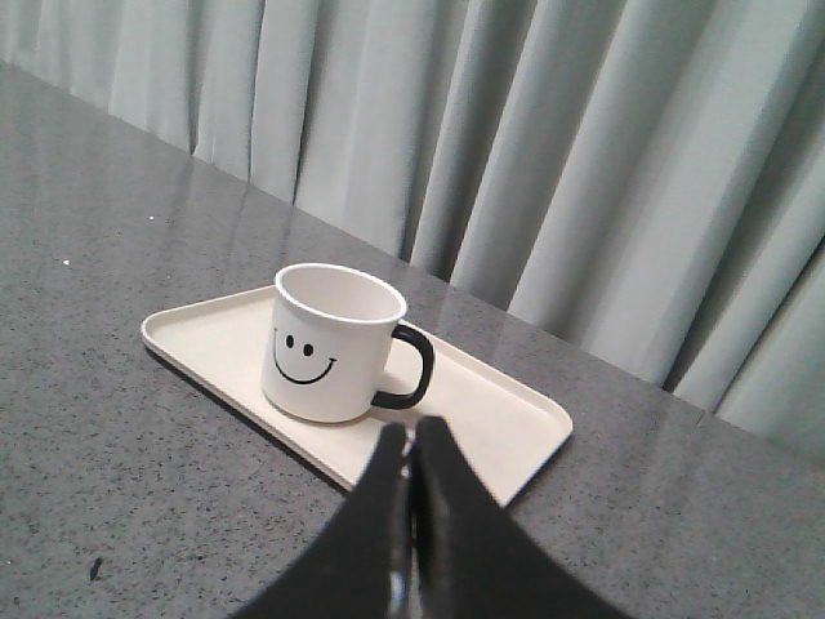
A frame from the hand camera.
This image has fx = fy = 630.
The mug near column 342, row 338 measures 11.5 cm across.
